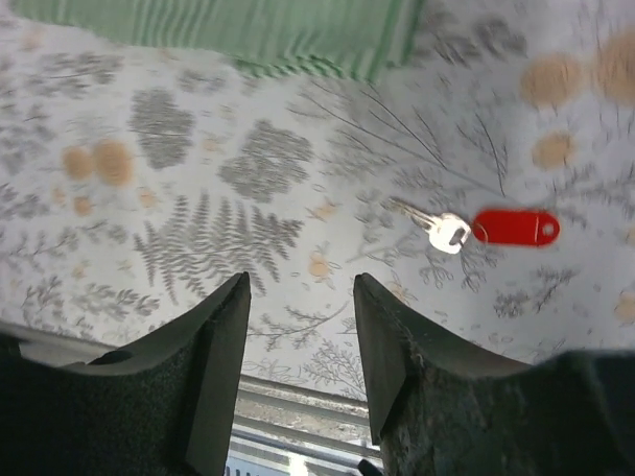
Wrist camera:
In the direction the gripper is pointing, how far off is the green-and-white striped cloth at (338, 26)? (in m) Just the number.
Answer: 0.162
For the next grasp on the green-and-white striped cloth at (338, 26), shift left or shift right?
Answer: right
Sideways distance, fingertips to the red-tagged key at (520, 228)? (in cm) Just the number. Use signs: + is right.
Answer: 13.2
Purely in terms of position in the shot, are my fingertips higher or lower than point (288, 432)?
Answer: higher
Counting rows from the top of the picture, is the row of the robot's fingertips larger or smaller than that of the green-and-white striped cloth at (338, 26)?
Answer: larger
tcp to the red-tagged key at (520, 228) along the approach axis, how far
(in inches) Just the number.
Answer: 3.1
